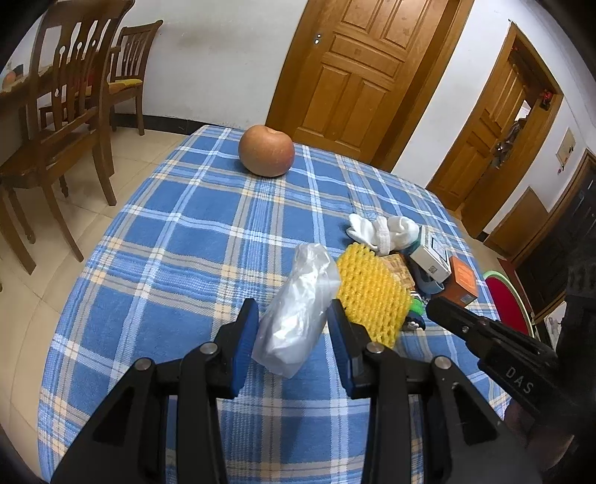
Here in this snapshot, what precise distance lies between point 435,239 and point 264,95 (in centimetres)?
143.4

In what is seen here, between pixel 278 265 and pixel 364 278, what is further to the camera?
pixel 278 265

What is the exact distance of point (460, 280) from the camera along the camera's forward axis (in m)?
0.205

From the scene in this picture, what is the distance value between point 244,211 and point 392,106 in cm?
171.9

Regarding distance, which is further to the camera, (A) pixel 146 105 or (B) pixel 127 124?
(B) pixel 127 124

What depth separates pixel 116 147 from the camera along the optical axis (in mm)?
1145

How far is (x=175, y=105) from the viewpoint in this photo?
4.144 ft

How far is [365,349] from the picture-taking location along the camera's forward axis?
7.7cm

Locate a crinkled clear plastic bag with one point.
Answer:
(300,311)

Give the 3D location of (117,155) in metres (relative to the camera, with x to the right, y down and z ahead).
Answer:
(-1.181, -0.604, 1.095)

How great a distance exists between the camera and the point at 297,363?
0.105 m

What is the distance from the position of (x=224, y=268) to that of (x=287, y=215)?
3.97 inches

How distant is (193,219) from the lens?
211mm

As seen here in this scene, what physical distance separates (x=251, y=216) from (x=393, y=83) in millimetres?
1716

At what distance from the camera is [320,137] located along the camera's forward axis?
65.16 inches

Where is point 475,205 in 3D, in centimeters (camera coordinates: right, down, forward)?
(199.3, -45.5, 192.1)

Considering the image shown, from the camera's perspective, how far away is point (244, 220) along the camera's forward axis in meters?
0.230

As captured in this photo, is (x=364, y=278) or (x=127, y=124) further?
(x=127, y=124)
